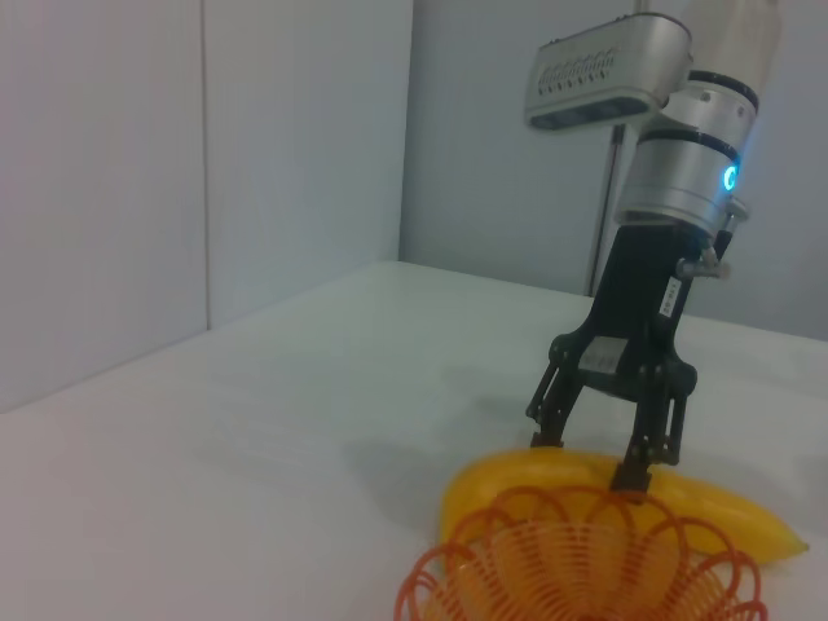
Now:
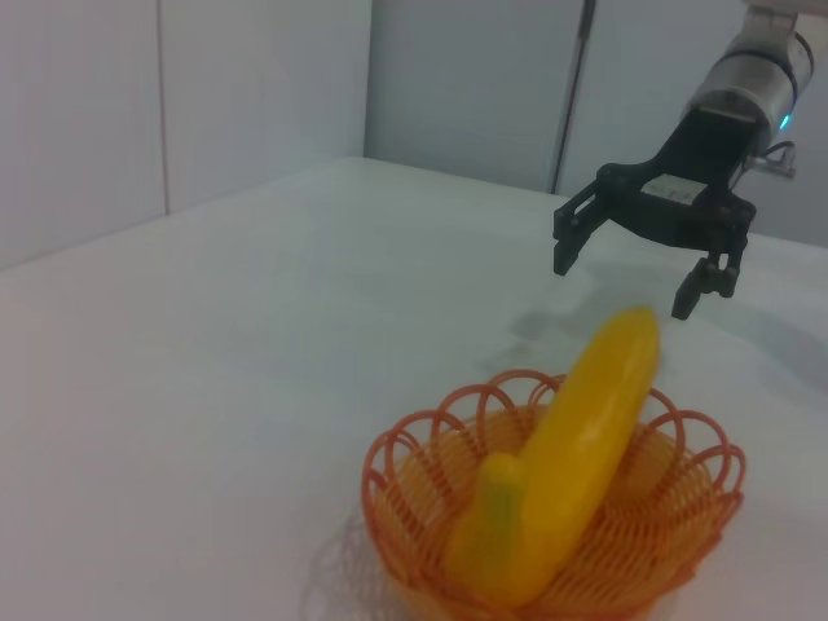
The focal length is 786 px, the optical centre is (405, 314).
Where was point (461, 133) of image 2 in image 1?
[493, 236]
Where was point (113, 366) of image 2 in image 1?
[154, 500]
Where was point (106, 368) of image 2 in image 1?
[147, 501]
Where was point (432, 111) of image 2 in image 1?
[464, 215]
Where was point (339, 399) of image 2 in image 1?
[386, 532]
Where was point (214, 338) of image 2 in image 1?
[255, 464]
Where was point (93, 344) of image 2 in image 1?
[134, 475]
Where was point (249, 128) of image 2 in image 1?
[286, 240]
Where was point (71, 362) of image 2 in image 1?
[112, 496]
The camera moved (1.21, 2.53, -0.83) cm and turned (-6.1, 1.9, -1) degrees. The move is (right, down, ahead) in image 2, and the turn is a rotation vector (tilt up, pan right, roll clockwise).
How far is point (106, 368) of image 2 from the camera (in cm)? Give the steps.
Match in image 1: (147, 501)
Lens distortion: small
With the camera's turn undone = (147, 501) rotated by (6.1, -1.9, 1) degrees = (121, 411)
Disparity in y = 411 - 368 = 43 px
Pixels from centre = 411 - 314 = 97 px
Depth = (focal length × move down - pixels from centre × move ahead) / disparity = (786 × 2.53 - 97 × (-0.83)) / 43 = (1988.58 - (-80.51)) / 43 = 2069.09 / 43 = 48.1 cm
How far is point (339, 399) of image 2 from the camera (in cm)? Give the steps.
Match in image 1: (386, 532)
Lens distortion: small
With the camera's turn undone = (386, 532) rotated by (6.1, -1.9, 1) degrees = (358, 444)
Disparity in y = 444 - 399 = 45 px
Pixels from centre = 444 - 314 = 130 px
Depth = (focal length × move down - pixels from centre × move ahead) / disparity = (786 × 2.53 - 130 × (-0.83)) / 45 = (1988.58 - (-107.9)) / 45 = 2096.48 / 45 = 46.6 cm
